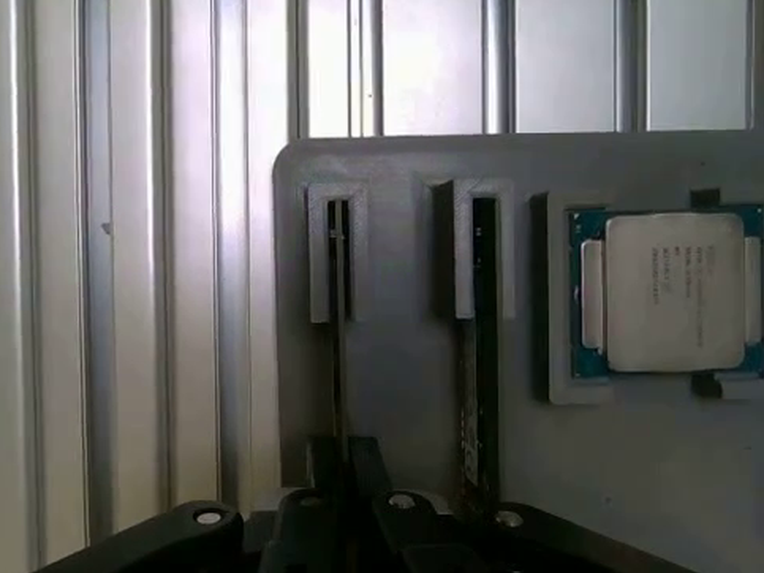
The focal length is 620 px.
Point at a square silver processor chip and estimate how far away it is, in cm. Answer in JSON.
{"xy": [673, 263], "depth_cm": 16.3}
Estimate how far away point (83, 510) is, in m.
0.186
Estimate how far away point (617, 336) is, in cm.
16.3
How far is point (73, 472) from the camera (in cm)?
18.5
